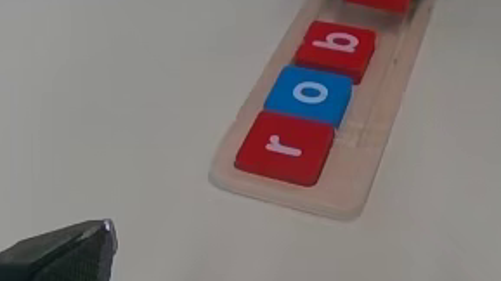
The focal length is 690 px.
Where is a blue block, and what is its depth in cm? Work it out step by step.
Location: (304, 92)
Edges: (274, 85), (346, 103)
Size in pixels = √((346 - 274)² + (103 - 85)²) = 74 px
True size ≈ 2.8 cm
Depth = focal length × true size / size in pixels = 690 × 2.8 / 74 = 26.1 cm
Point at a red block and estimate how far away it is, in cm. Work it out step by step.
Location: (285, 148)
Edges: (245, 138), (326, 158)
Size in pixels = √((326 - 245)² + (158 - 138)²) = 83 px
True size ≈ 2.9 cm
Depth = focal length × true size / size in pixels = 690 × 2.9 / 83 = 24.1 cm
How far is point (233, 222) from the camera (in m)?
0.218
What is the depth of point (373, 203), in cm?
22.3
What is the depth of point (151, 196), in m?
0.226
